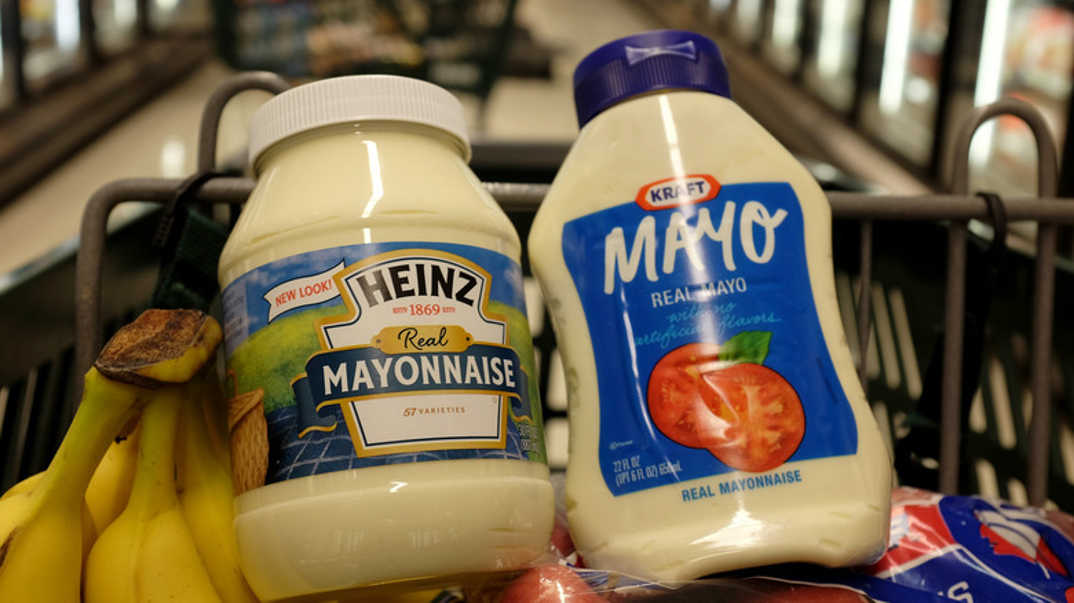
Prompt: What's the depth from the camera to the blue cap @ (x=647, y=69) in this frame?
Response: Approximately 44.9 cm

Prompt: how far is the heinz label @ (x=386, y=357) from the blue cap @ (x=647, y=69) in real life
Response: Approximately 14.8 cm

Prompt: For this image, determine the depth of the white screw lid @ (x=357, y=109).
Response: Approximately 43.0 cm

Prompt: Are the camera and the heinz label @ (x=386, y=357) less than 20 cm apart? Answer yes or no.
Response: No

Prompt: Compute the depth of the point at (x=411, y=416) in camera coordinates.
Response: Approximately 39.1 cm

